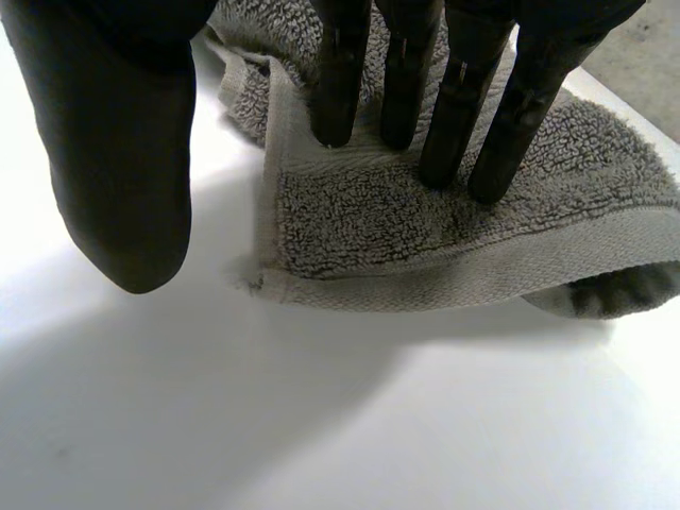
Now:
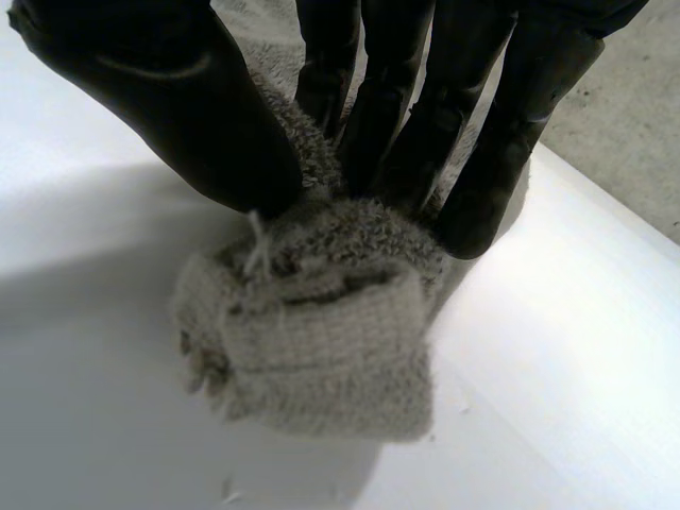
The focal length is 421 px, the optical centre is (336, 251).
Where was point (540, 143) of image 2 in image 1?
[593, 79]
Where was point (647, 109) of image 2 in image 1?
out of view
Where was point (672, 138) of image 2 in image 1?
out of view
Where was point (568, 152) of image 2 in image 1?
[621, 87]
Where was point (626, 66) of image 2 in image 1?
out of view
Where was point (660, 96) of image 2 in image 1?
out of view
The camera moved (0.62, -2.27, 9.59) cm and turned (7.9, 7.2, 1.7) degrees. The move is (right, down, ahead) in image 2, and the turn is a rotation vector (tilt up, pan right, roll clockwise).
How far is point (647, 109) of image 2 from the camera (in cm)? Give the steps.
Match in image 1: out of view, so can't triangulate
Depth by eye ≈ 49.6 cm
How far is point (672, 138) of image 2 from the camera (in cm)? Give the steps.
Match in image 1: out of view, so can't triangulate
Depth by eye ≈ 49.0 cm
